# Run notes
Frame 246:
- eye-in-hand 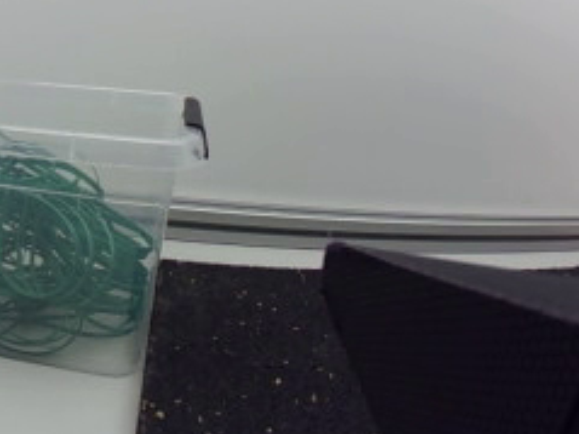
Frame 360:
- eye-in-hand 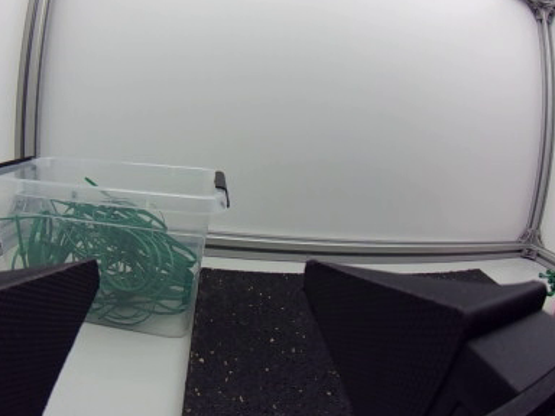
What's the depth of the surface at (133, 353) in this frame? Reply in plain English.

303 millimetres from the camera.

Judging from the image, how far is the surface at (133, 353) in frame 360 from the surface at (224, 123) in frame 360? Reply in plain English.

It's about 431 millimetres.

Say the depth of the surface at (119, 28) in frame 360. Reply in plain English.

Somewhere near 502 millimetres.

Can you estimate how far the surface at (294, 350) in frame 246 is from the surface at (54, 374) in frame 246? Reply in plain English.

It's about 175 millimetres.

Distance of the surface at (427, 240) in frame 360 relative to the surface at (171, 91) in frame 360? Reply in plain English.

Just about 662 millimetres.

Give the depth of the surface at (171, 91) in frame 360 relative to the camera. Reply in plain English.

Estimated at 556 millimetres.

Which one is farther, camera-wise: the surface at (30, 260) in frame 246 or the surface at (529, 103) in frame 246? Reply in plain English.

Looks like the surface at (529, 103) in frame 246.

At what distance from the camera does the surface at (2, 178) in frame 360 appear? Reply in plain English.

About 250 millimetres from the camera.

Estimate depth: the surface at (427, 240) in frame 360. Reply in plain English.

Looks like 741 millimetres.

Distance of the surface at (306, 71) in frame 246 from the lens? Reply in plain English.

That's 615 millimetres.

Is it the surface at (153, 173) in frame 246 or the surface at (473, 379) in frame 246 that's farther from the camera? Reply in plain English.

The surface at (153, 173) in frame 246, by depth.

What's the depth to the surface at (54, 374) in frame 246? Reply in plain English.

It's roughly 347 millimetres from the lens.

